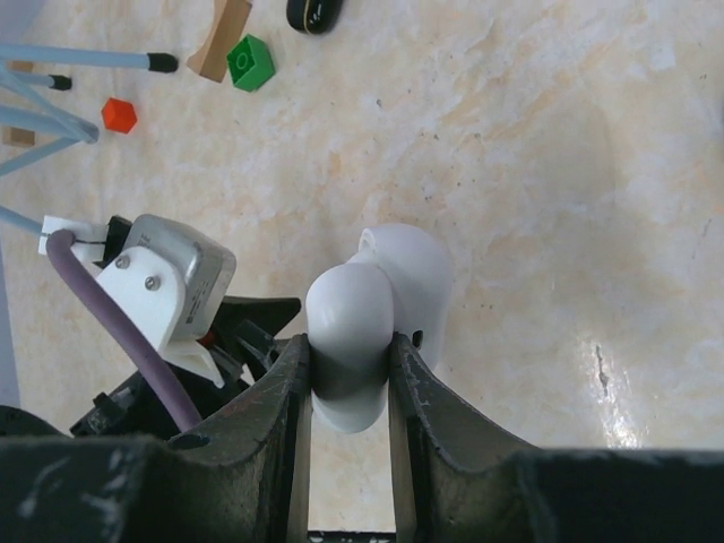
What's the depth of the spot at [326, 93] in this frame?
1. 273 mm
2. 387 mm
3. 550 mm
2. 387 mm
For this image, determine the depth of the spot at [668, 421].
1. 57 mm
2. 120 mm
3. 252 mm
3. 252 mm
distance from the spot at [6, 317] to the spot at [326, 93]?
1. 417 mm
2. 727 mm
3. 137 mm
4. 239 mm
2. 727 mm
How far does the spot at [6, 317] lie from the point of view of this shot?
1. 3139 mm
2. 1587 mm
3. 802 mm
3. 802 mm
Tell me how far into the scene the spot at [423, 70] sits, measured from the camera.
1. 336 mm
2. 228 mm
1. 336 mm
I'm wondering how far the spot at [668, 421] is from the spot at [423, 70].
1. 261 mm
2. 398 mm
1. 261 mm
